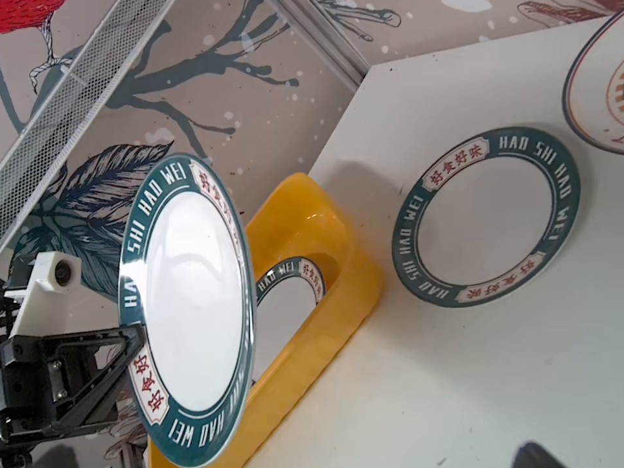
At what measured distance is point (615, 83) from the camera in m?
0.381

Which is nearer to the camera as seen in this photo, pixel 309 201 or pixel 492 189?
pixel 492 189

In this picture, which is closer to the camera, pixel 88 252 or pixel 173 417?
pixel 173 417

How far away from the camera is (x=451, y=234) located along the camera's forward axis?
43.4cm

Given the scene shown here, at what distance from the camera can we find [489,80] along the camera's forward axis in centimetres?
50.8

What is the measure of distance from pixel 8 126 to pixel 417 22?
58.5 centimetres

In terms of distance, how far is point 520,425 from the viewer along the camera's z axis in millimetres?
315

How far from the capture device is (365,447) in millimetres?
394

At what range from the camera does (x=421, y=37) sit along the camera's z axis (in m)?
0.640

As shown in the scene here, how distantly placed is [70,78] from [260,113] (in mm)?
295

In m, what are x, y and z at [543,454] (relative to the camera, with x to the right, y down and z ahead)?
(0.047, 0.042, 0.093)

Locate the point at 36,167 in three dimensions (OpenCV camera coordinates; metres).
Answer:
(-0.356, -0.081, 0.547)

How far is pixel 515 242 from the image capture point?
37.8 cm

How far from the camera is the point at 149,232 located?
0.321 meters

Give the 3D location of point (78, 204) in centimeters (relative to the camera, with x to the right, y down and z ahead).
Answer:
(-34.9, -4.2, 63.5)

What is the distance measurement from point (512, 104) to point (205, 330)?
0.383m

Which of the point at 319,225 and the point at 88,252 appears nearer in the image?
the point at 319,225

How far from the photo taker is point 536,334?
33.6 cm

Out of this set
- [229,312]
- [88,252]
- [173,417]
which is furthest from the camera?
[88,252]

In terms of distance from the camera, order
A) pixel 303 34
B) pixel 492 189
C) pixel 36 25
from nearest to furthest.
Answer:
pixel 492 189
pixel 36 25
pixel 303 34

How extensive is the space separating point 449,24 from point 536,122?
23.0 cm

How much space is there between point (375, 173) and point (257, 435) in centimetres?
33.3

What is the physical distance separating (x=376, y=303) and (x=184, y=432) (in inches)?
9.68
